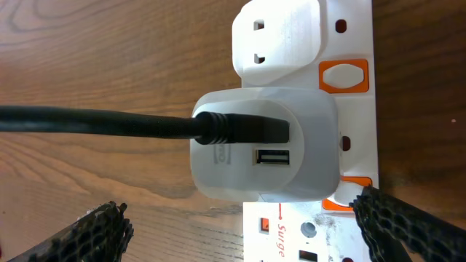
the white adapter at [287, 172] camera range (inches): 3.4
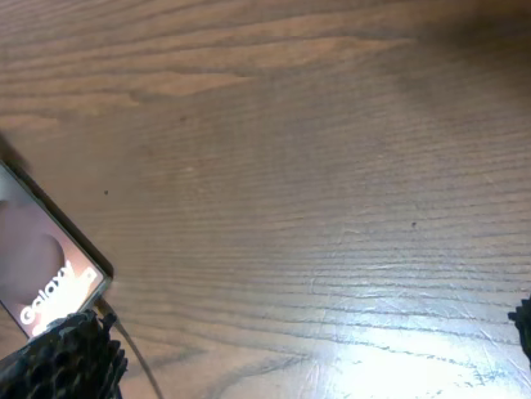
the phone at [44, 269] camera range (inches): 13.3
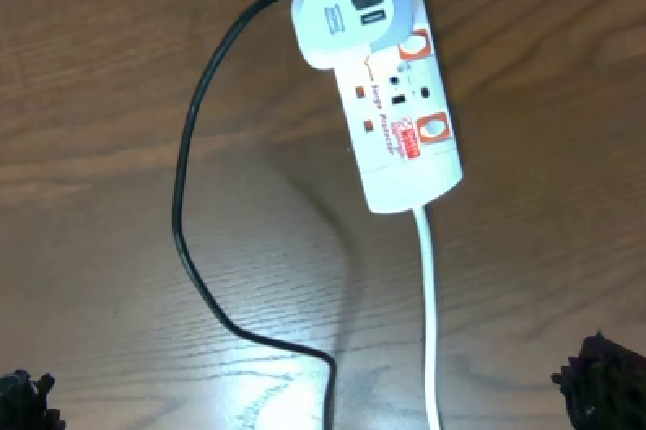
the white adapter at [365, 36] camera range (inches): 11.9
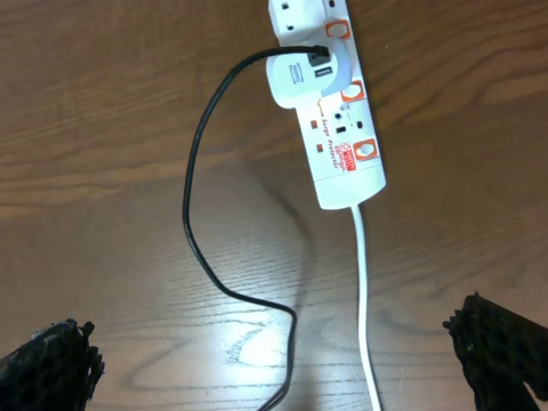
the white adapter at [317, 85] camera range (inches): 11.9
